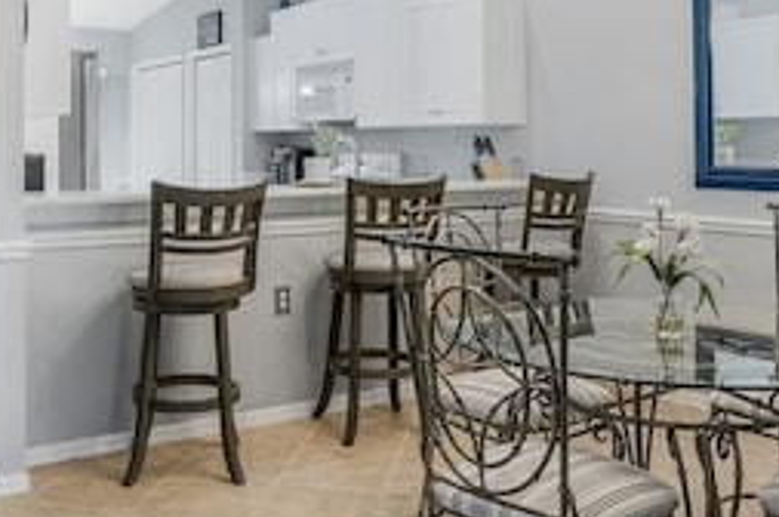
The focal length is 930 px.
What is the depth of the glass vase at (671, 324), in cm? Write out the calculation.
Edges: (671, 292), (671, 356)
True size ≈ 16.1 cm
Size in the image = 356 - 292 = 64 px
Distance = focal length · true size / size in the image = 930 · 16.1 / 64 = 234.0 cm
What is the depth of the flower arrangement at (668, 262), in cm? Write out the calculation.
Edges: (616, 243), (717, 310)
True size ≈ 30.3 cm
Size in the image = √((717 - 616)² + (310 - 243)²) = 121 px
Distance = focal length · true size / size in the image = 930 · 30.3 / 121 = 232.9 cm
